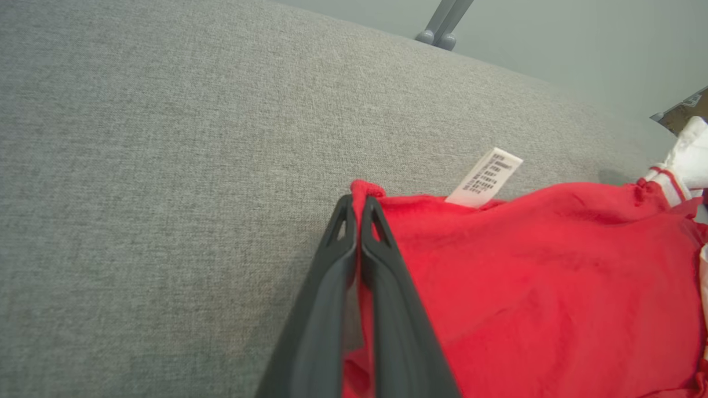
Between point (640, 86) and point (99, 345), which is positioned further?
point (640, 86)

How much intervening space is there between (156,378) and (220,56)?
0.170m

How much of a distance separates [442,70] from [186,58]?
0.671ft

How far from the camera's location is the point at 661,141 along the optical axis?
377 mm

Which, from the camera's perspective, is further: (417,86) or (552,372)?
(417,86)

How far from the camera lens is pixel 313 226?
14.0 cm

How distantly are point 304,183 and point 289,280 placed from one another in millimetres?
50

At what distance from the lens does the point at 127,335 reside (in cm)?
9.8

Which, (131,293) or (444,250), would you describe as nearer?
(131,293)

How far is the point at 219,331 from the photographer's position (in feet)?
0.356

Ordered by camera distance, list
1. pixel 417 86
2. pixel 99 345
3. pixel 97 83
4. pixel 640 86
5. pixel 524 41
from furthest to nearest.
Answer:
1. pixel 640 86
2. pixel 524 41
3. pixel 417 86
4. pixel 97 83
5. pixel 99 345

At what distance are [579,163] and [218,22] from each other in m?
0.318

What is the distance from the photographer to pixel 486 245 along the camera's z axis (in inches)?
6.71

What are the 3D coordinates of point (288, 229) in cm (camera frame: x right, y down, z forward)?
(-3.1, 1.5, 13.5)

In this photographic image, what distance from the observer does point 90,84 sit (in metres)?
0.134

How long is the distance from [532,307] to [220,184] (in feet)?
0.609

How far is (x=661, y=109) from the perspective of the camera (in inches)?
32.58

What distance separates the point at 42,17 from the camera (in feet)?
0.464

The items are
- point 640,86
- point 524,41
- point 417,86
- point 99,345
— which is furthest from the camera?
point 640,86

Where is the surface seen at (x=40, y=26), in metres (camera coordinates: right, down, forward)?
(-0.173, -0.095, 0.138)

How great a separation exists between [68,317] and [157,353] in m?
0.034

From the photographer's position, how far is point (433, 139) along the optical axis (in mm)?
202

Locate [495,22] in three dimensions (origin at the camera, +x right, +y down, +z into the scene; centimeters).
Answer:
(28.2, -35.4, 55.2)
